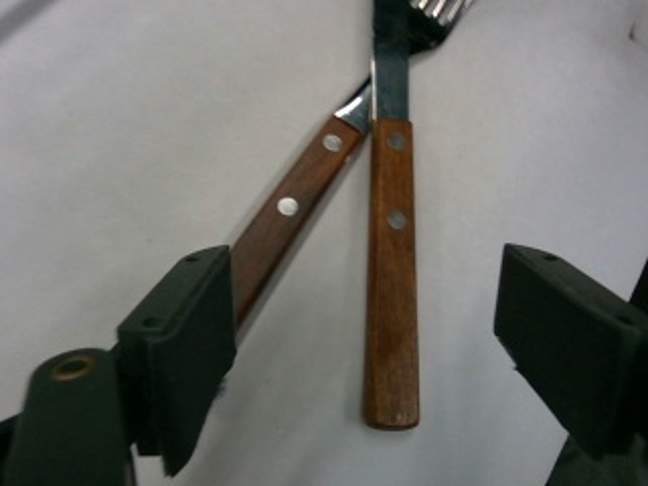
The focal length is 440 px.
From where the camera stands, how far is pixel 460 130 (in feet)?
0.54

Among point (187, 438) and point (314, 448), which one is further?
point (314, 448)

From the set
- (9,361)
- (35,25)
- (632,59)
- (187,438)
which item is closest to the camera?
(187,438)

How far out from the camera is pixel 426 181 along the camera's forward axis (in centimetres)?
15.6

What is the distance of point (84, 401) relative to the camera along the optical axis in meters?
0.06

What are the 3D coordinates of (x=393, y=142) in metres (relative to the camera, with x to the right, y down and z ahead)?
(0.023, -0.033, 0.145)

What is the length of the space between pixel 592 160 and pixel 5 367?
0.21m

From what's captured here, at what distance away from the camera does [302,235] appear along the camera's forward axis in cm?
14.4

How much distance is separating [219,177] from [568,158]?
13.1 cm

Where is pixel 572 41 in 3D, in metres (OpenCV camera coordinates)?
(0.106, -0.086, 0.184)

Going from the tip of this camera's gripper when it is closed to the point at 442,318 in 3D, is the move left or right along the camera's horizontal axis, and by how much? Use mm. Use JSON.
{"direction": "right", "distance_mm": 27}

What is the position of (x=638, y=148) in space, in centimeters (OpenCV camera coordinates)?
(12.7, -3.8, 17.4)

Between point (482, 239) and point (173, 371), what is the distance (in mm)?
119

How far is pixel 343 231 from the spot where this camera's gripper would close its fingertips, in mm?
36

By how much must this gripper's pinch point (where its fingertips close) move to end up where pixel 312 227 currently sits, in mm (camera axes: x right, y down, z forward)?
(-15, -13, 32)

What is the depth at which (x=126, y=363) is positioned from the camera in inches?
2.61

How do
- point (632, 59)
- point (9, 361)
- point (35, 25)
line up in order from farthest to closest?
point (632, 59) > point (35, 25) > point (9, 361)

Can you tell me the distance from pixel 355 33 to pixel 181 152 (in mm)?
81

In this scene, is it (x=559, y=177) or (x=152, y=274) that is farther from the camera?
(x=559, y=177)

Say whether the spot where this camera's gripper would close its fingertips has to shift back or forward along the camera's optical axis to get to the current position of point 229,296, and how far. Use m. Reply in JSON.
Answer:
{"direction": "back", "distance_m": 0.022}

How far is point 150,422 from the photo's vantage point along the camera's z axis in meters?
0.07

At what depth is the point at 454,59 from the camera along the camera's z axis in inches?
6.77

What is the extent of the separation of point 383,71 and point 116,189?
99mm

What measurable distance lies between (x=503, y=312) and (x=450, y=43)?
0.12 meters

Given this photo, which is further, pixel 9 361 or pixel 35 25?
pixel 35 25

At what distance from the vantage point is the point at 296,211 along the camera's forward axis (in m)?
0.14

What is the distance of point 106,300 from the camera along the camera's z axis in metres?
0.13
